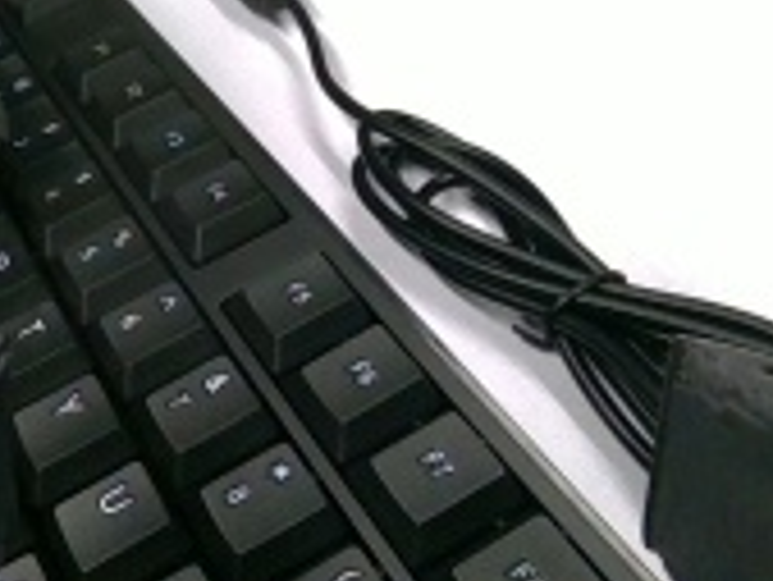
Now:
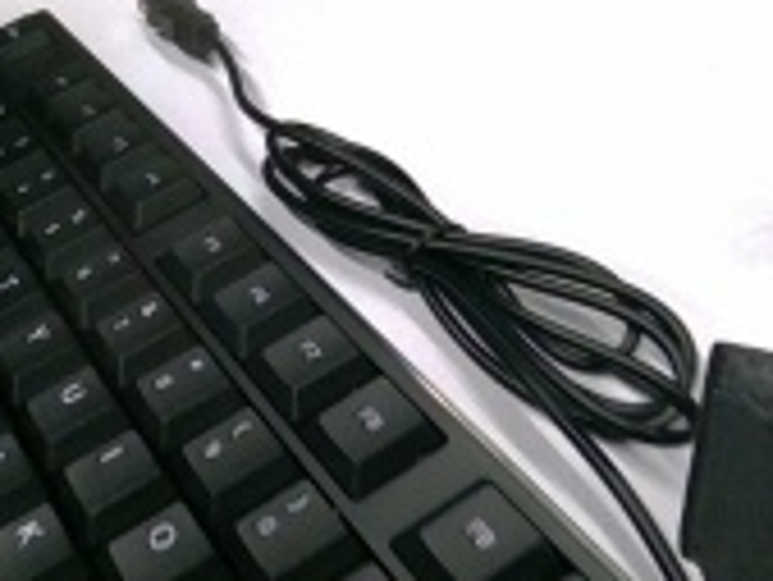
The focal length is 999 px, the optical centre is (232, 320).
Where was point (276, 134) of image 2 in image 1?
[369, 129]
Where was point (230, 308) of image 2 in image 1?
[325, 389]
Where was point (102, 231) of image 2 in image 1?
[154, 260]
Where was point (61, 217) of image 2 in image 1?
[101, 237]
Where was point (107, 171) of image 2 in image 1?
[159, 176]
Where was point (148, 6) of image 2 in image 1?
out of view
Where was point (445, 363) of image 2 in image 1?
[596, 459]
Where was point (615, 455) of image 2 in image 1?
out of view
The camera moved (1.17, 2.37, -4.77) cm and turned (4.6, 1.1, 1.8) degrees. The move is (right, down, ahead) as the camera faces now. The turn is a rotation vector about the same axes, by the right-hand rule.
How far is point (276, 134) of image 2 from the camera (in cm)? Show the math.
Match in image 1: (369, 129)
Lens distortion: small
With the camera's turn undone = (369, 129) rotated by (-4.6, -1.1, -1.8) degrees = (343, 208)
Shift in y = 208 − 134 = 74 px
Pixels from centre = 208 − 320 = -112 px
Depth = (focal length × move down − pixels from centre × move ahead) ÷ shift = (999 × 2.37 − (-112) × (-4.77)) ÷ 74 = (2367.63 − 534.24) ÷ 74 = 1833.39 ÷ 74 = 24.8 cm
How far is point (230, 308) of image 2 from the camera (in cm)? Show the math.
Match in image 1: (325, 389)
Lens distortion: small
With the camera's turn undone = (325, 389) rotated by (-4.6, -1.1, -1.8) degrees = (310, 467)
Shift in y = 467 − 308 = 159 px
Pixels from centre = 467 − 320 = 147 px
Depth = (focal length × move down − pixels from centre × move ahead) ÷ shift = (999 × 2.37 − 147 × (-4.77)) ÷ 159 = (2367.63 − (-701.19)) ÷ 159 = 3068.82 ÷ 159 = 19.3 cm
